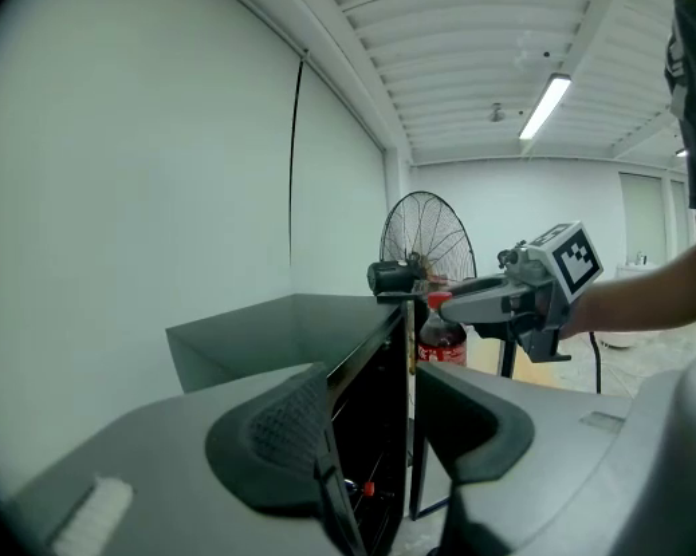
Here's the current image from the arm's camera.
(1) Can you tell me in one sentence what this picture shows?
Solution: A gripper's jaws point toward a dark cabinet in a white room, while a person's arm is by another gripper device holding a red-capped bottle near a large fan.
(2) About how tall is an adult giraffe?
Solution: An adult giraffe usually stands about 4.3 to 5.5 metres tall.
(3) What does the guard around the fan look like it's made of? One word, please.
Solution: Metal
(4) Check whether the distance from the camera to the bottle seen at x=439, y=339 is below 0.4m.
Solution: Yes.
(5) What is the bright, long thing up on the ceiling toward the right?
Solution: A fluorescent-style light fixture
